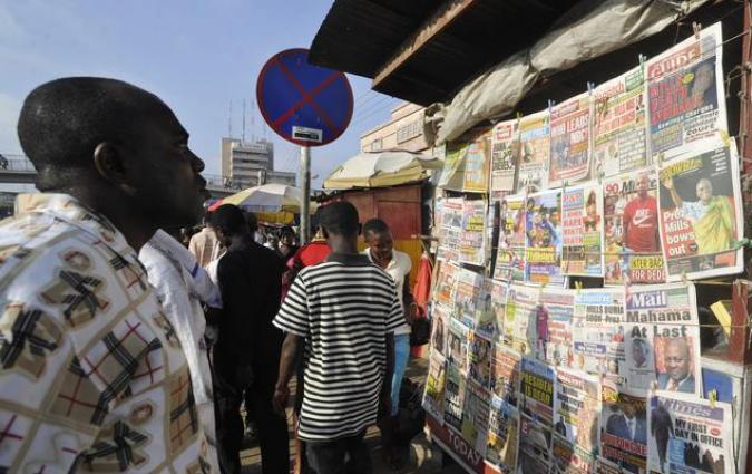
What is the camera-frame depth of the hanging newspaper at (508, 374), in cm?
243.9
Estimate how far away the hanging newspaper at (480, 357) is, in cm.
268.6
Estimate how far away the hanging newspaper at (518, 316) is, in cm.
234.4
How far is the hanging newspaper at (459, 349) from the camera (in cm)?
294.5
